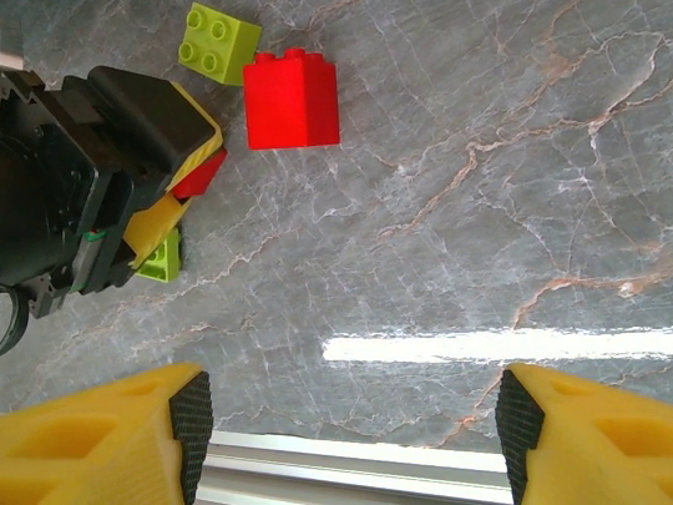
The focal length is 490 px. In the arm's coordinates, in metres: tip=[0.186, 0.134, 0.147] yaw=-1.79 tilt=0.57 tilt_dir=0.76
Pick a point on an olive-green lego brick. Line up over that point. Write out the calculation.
Olive-green lego brick: pixel (219, 44)
Going straight down, the gripper lands at: (498, 241)
Error right in the picture: about -0.133 m
Error up in the picture: about 0.089 m
Picture right, in the arm's axes = (cos(yaw), sin(yaw)) = (cos(-1.79), sin(-1.79)) = (-0.217, -0.976)
Picture up, in the arm's axes = (-sin(yaw), cos(yaw)) = (0.976, -0.217)
Move = error right * picture right + error up * picture up = -0.133 * (-0.217, -0.976) + 0.089 * (0.976, -0.217) = (0.116, 0.110) m
Target = tip + move = (0.186, 0.134) + (0.116, 0.110) = (0.302, 0.244) m
Length of the move = sqrt(0.116^2 + 0.110^2) = 0.160 m
Lined up already (within 0.02 m)? 0.160 >= 0.02, so no
